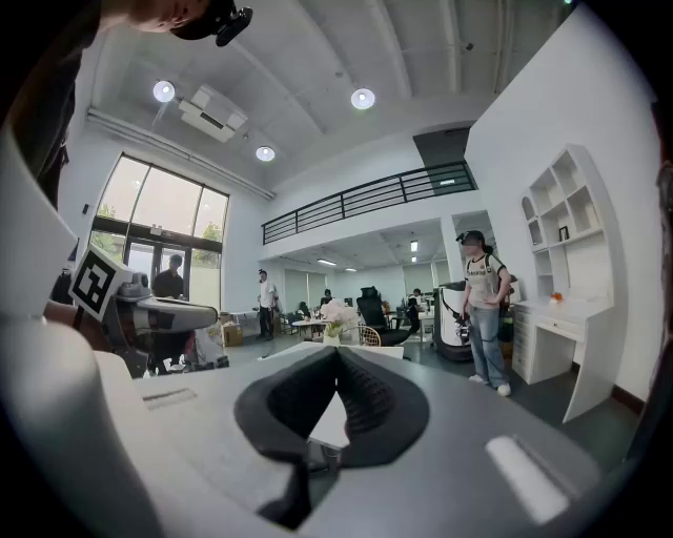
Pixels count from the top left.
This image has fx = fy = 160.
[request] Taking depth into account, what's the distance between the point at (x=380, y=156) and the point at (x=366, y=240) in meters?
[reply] Approximately 2.46 m.
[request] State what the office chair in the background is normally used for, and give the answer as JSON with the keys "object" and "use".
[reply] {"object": "office chair", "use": "sitting on, usually while working at a desk"}
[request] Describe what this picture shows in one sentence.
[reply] A fisheye view past a black gripper shows a bright, high-ceilinged room with several people, desks, a white shelving unit and desk on the right, and a railed upper level.
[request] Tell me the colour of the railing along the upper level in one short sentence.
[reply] The railing is black.
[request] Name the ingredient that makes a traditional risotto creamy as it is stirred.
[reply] Starchy short-grain rice, such as Arborio
